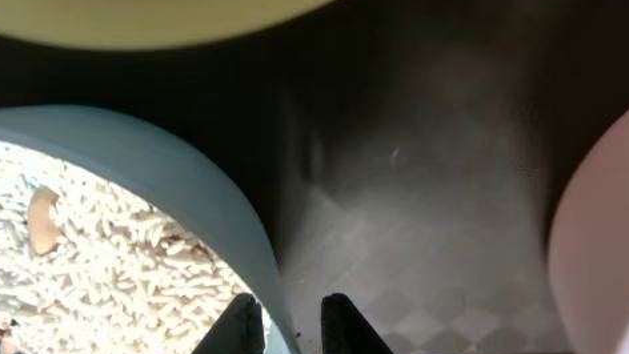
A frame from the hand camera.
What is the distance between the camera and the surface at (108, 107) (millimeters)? 104 millimeters.
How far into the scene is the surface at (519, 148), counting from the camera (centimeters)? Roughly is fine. 11 centimeters.
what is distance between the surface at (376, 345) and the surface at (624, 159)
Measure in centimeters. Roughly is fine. 7 centimeters.
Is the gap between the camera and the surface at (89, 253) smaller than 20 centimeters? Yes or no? Yes.
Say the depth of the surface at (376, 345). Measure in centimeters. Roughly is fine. 7 centimeters.
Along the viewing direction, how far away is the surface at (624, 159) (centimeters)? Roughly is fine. 10 centimeters.
